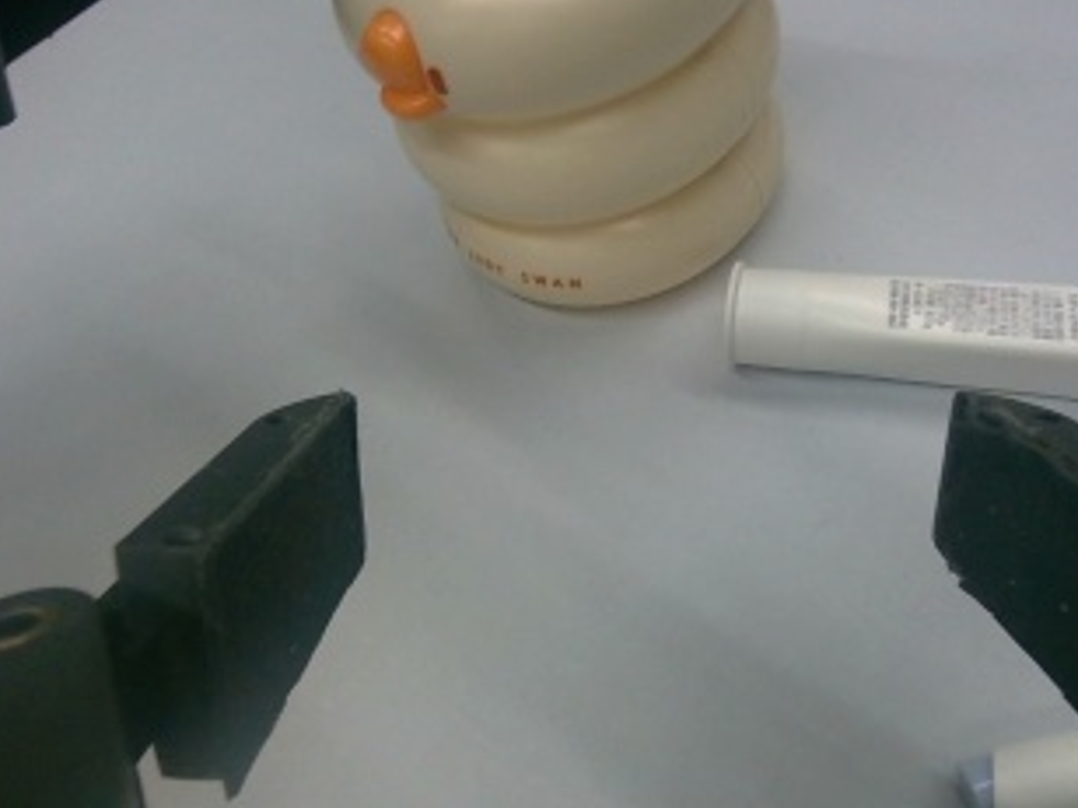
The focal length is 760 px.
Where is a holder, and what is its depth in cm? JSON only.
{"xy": [593, 127], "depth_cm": 16.5}
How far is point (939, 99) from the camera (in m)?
0.232
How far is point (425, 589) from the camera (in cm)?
18.5
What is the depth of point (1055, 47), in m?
0.232
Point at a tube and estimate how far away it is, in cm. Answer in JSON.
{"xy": [939, 330], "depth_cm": 16.5}
